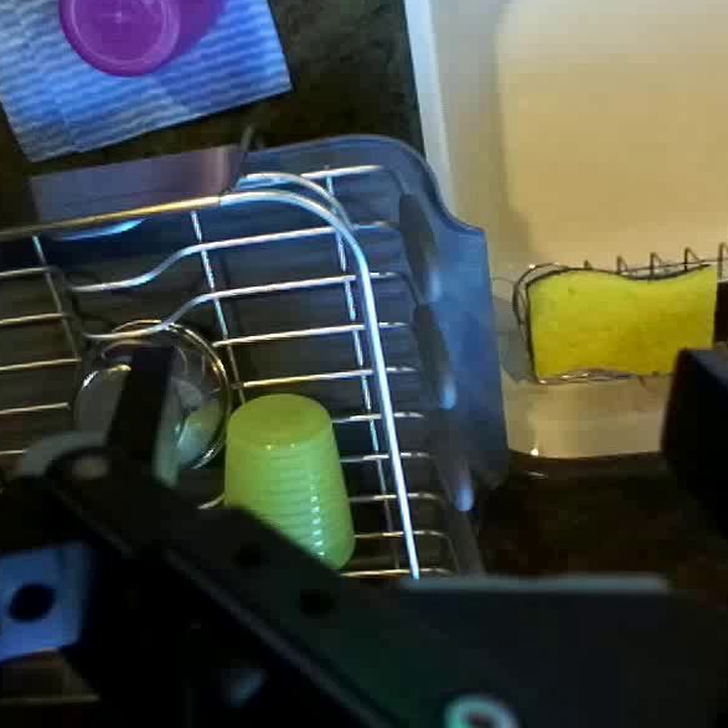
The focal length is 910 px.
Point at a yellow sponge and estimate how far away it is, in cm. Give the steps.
Position in the image: (613, 323)
Edge pixels: (531, 325), (713, 318)
Size in pixels = √((713 − 531)² + (325 − 318)²) = 182 px
Real size ≈ 11.4 cm
Distance from the camera = focal length × real size ÷ size in pixels = 910 × 11.4 ÷ 182 = 57.0 cm
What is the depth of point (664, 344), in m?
0.595
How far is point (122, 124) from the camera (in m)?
0.505
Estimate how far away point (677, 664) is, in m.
0.085
